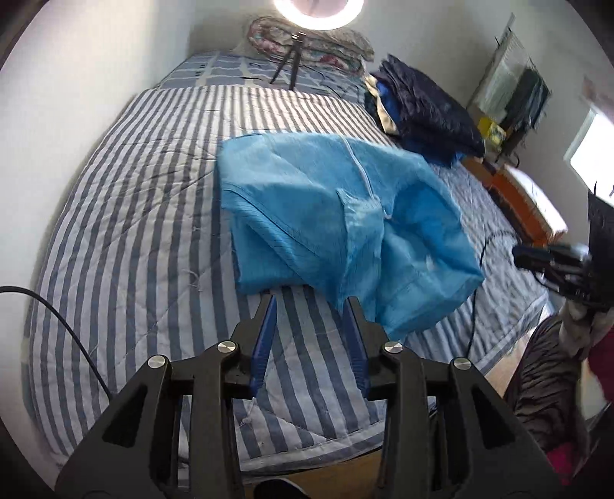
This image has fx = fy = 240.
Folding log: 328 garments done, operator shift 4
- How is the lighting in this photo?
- Bright, with an overexposed lamp at the top
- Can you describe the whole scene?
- A bed with a striped cover fills most of the view, with a crumpled light-blue garment in the middle and a pile of dark fabric near the far right. A bright ring-shaped light on a tripod and a folded patterned bundle are at the far end. Black gripper jaws come in from the bottom, and another dark device is partly visible at the right edge.
- How far away from the viewer does the blue garment near (x=338, y=214) sit, in millimeters? Answer in JSON.
- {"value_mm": 226}
- Of the two, the striped bed near (x=127, y=238) and pixel (x=195, y=75), which is closest to the camera? Answer in JSON.
- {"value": "striped bed near (x=127, y=238)"}
- What's the length of the vector from the blue garment near (x=338, y=214) to pixel (x=342, y=370), in millimeters? Answer in JSON.
- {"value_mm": 145}
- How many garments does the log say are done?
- The log says 328 garments are done.
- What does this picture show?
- A light-blue garment lies loosely folded on a striped bed, with dark gripper jaws reaching in from the bottom of the view.
